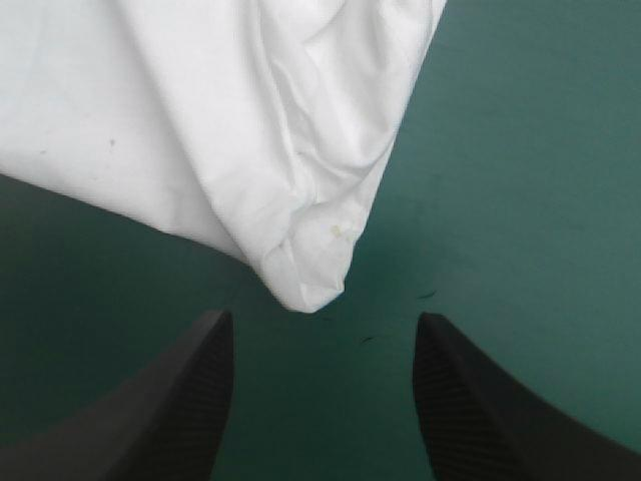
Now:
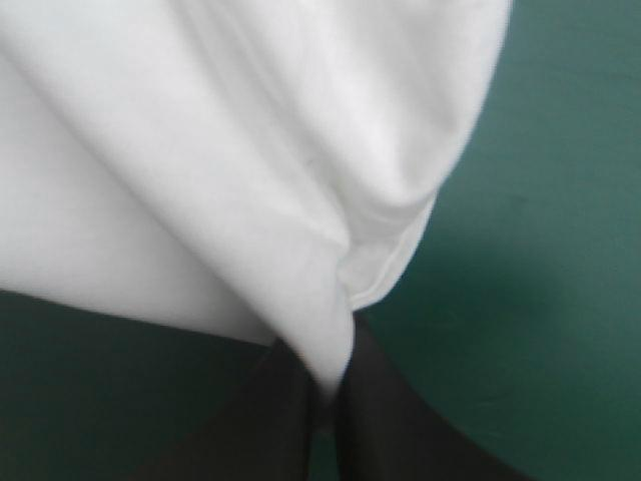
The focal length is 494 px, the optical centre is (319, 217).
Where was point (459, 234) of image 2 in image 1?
[396, 200]
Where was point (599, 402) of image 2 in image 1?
[479, 301]
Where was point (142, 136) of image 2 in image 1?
[224, 141]
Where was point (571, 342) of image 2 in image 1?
[460, 263]
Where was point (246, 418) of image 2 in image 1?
on the gripper
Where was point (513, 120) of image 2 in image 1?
[423, 137]
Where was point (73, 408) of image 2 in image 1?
[164, 308]
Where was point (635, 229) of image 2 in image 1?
[490, 198]
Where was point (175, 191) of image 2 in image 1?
[240, 172]
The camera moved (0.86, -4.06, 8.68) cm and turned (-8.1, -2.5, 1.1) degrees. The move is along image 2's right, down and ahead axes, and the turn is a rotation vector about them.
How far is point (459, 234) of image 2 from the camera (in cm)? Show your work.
In image 1: (396, 200)
Lens distortion: small
Without the rotation = (396, 200) rotated by (8.1, 2.5, -1.1) degrees = (419, 127)
Shift in y = 127 - 234 = -107 px
Pixels from centre = 127 - 217 = -90 px
Depth = (focal length × move down - pixels from centre × move ahead) / shift = (494 × (-4.06) - (-90) × 8.68) / (-107) = (-2005.64 - (-781.2)) / (-107) = -1224.44 / (-107) = 11.4 cm
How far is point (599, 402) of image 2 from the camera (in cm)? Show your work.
In image 1: (479, 301)
Lens distortion: small
Without the rotation = (479, 301) rotated by (8.1, 2.5, -1.1) degrees = (502, 228)
Shift in y = 228 - 402 = -174 px
Pixels from centre = 228 - 217 = 11 px
Depth = (focal length × move down - pixels from centre × move ahead) / shift = (494 × (-4.06) - 11 × 8.68) / (-174) = (-2005.64 - 95.48) / (-174) = -2101.12 / (-174) = 12.1 cm
